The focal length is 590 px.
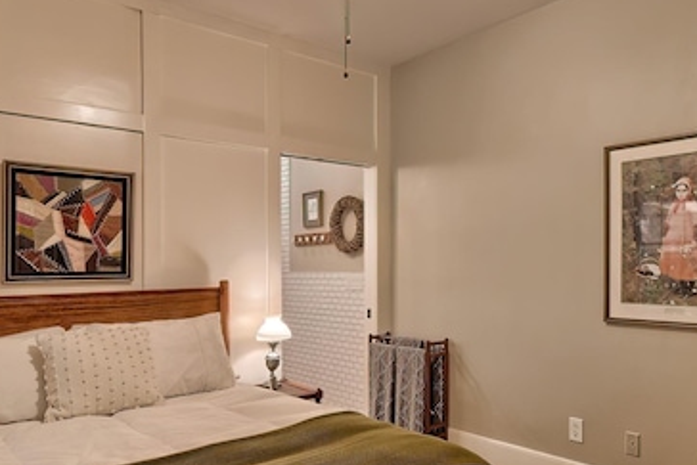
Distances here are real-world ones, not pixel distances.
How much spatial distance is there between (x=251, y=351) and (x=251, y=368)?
0.36ft

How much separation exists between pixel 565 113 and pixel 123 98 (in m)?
2.51

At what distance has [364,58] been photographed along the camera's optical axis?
14.6ft

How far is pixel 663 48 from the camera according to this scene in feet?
9.70

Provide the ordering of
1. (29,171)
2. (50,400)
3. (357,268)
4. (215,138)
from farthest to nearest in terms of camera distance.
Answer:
(357,268)
(215,138)
(29,171)
(50,400)

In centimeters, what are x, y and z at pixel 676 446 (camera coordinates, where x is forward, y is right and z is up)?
(280, 163, -107)

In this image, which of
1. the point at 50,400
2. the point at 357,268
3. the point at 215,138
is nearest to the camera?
the point at 50,400

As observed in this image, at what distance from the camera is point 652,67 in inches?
118

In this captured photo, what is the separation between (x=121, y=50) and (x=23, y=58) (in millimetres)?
500

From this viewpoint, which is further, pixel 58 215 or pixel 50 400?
pixel 58 215

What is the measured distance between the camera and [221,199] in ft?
12.3

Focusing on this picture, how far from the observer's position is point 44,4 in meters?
3.18

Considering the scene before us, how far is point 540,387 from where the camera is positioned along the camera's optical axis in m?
3.46

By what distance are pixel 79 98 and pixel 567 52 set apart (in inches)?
107

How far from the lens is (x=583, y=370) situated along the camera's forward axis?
3.24 metres

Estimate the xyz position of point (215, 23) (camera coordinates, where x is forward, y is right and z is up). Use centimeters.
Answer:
(376, -81, 128)

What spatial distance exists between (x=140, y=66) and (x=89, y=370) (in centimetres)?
176

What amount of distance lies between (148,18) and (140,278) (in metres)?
1.48

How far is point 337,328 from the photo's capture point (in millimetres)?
5111

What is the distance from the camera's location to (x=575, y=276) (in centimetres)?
329

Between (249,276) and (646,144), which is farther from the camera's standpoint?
(249,276)

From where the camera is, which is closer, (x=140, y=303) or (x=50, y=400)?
(x=50, y=400)

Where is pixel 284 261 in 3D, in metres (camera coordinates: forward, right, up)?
(5.92, -0.63, -0.30)
